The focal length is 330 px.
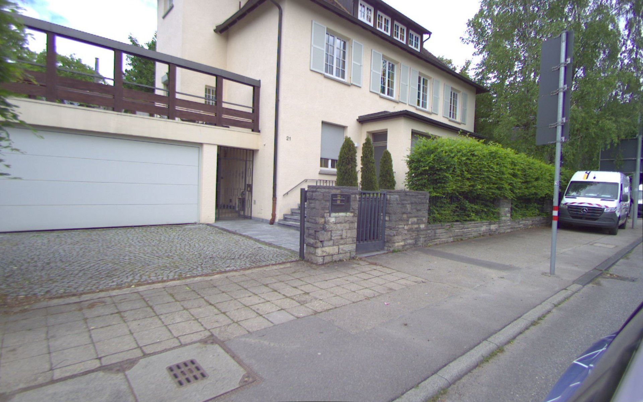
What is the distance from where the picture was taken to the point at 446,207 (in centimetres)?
949

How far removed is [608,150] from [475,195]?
40.9 ft

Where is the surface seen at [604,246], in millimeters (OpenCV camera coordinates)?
(8467, 1393, 9777)

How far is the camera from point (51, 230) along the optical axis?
333 inches

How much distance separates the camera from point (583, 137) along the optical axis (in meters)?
19.0

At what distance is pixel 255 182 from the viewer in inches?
483

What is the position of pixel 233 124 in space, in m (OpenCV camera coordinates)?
(-2.88, -2.41, 11.40)

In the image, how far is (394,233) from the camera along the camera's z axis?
7.64 metres

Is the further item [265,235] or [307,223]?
[265,235]

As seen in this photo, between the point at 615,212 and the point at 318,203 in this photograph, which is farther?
the point at 615,212

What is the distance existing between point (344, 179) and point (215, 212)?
5.69 m

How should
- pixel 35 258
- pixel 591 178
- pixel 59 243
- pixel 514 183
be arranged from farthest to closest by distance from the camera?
pixel 591 178 → pixel 514 183 → pixel 59 243 → pixel 35 258

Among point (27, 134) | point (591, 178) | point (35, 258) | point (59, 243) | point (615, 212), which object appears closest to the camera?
point (35, 258)

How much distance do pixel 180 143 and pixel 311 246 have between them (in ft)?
20.8

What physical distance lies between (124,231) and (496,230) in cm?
1150

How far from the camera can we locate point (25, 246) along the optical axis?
6522 millimetres

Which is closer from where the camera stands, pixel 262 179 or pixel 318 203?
pixel 318 203

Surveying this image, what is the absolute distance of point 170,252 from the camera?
6.72 metres

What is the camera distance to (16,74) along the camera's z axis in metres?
3.43

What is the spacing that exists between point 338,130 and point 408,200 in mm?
5833

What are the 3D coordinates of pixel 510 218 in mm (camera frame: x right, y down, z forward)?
(7160, 774, 12302)

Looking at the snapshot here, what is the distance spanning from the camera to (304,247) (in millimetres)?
6491

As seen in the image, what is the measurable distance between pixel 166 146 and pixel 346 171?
554 centimetres
